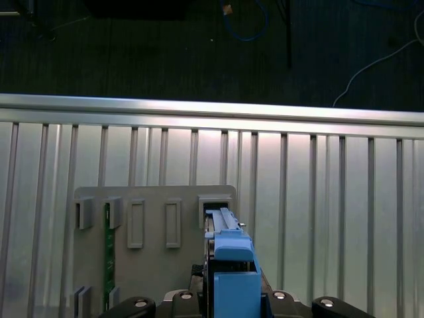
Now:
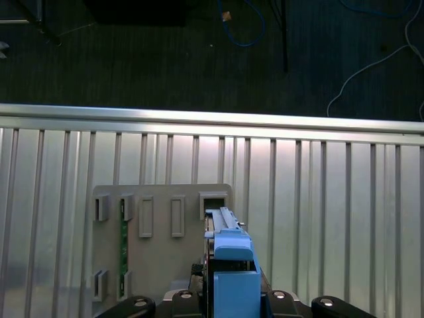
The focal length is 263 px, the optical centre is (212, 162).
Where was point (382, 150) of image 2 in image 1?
[410, 146]
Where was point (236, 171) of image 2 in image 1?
[241, 170]
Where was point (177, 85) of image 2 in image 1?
[176, 82]
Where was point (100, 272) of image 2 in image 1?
[82, 289]
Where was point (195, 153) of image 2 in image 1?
[193, 150]
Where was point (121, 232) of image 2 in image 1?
[106, 242]
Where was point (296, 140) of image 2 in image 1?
[310, 134]
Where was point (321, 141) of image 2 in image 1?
[340, 136]
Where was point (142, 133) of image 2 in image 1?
[132, 126]
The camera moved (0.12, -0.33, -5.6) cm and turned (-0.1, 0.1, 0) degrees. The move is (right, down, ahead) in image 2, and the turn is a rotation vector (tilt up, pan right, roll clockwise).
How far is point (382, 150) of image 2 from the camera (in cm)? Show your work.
Match in image 1: (410, 146)
Lens distortion: small
With the camera's turn undone = (410, 146) rotated by (0.1, -0.1, 0) degrees = (409, 146)
Shift in x = 409 - 382 = 27 px
Pixels from centre = 409 - 212 = 197 px
Depth = (focal length * move right - pixels from centre * move ahead) / shift = (263 * 0.12 - 197 * (-5.6)) / 27 = (31.56 - (-1103.2)) / 27 = 1134.76 / 27 = 42.0 cm
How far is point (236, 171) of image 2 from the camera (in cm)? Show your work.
Match in image 1: (241, 170)
Lens distortion: small
With the camera's turn undone = (241, 170) rotated by (0.1, -0.1, 0) degrees = (241, 170)
Shift in x = 241 - 236 = 5 px, too small to triangulate
Depth ≈ 40.2 cm
